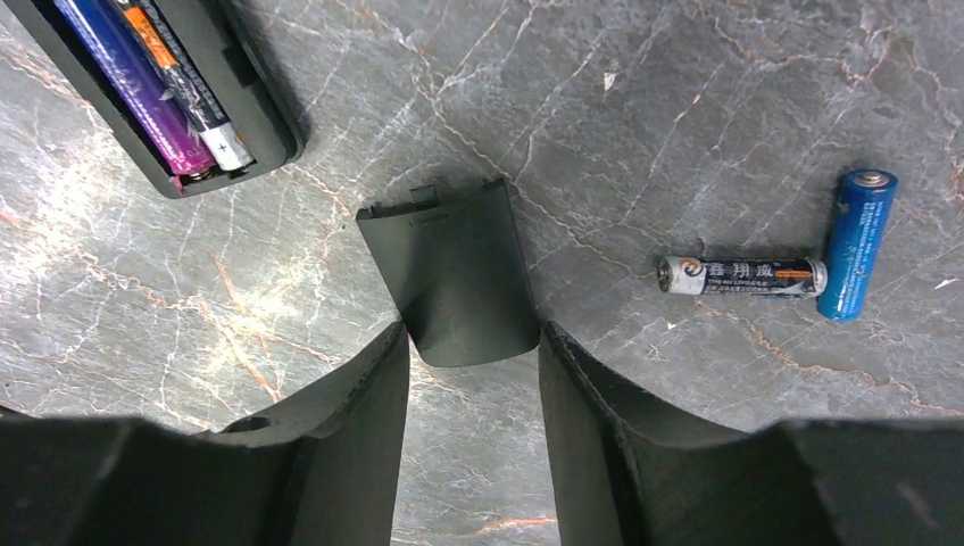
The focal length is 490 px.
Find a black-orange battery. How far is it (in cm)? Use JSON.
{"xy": [791, 279], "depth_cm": 12.7}
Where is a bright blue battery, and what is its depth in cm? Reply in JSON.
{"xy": [869, 190], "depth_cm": 11.1}
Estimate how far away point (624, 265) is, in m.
0.14
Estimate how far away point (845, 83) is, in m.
0.11
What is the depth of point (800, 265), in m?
0.13
